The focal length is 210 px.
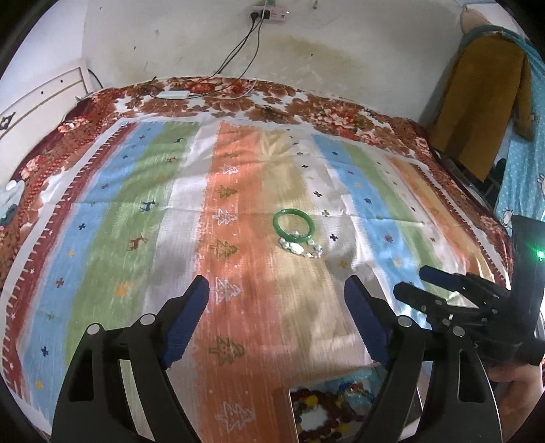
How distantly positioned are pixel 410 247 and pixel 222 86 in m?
0.95

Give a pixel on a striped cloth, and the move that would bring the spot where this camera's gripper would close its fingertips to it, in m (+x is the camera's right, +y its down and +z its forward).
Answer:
(238,191), offset (-0.073, -0.101, 0.273)

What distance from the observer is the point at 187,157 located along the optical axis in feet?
1.47

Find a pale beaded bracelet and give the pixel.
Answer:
(301,247)

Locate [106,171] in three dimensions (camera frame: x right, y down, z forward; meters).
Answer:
(-0.395, -0.125, 0.357)

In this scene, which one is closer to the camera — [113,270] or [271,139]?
[113,270]

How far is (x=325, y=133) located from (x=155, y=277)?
0.73 meters

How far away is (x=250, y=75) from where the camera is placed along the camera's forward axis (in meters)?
0.81

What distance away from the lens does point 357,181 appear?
527 millimetres

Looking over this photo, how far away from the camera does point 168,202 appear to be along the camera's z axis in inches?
13.37

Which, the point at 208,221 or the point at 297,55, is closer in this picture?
the point at 208,221

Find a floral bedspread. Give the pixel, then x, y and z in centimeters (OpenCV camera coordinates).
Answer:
(327,112), at (23.3, -51.1, 83.9)

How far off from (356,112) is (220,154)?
0.80m

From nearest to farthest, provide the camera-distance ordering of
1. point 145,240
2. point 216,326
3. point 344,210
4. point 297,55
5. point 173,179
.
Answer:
1. point 216,326
2. point 145,240
3. point 173,179
4. point 344,210
5. point 297,55

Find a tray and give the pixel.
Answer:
(327, 412)

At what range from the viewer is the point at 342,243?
36.4 cm

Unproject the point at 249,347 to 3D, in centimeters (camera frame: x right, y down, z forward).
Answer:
(-3.1, 14.4, 21.7)

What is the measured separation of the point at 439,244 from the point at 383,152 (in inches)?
19.67

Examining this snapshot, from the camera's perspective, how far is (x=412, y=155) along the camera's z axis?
0.87m

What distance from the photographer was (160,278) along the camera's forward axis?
0.806ft

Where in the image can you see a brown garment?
(484,102)

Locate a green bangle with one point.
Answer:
(294, 226)

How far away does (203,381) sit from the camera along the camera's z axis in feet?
0.56
